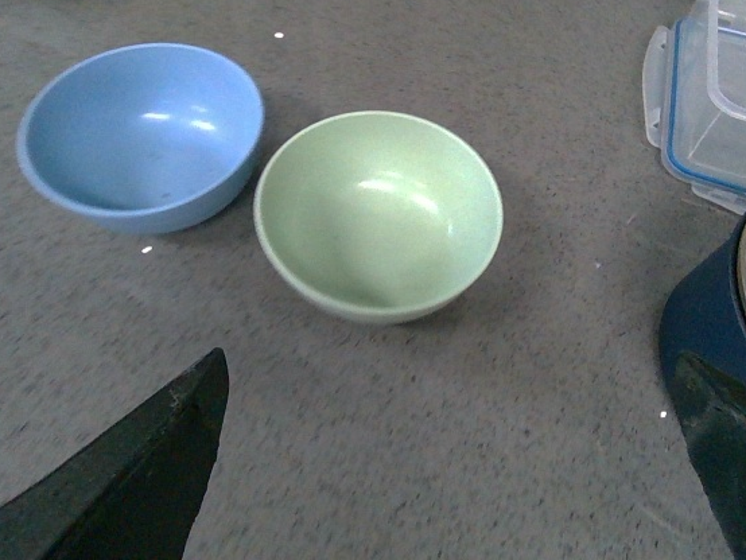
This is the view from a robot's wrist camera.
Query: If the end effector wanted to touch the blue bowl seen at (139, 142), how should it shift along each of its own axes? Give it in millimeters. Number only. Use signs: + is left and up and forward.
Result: [+180, -50, +266]
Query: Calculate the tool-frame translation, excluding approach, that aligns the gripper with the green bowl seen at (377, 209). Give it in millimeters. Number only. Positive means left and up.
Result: [+20, -88]
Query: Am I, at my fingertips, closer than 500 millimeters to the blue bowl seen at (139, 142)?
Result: Yes.
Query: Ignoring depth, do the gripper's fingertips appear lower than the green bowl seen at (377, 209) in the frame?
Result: Yes.
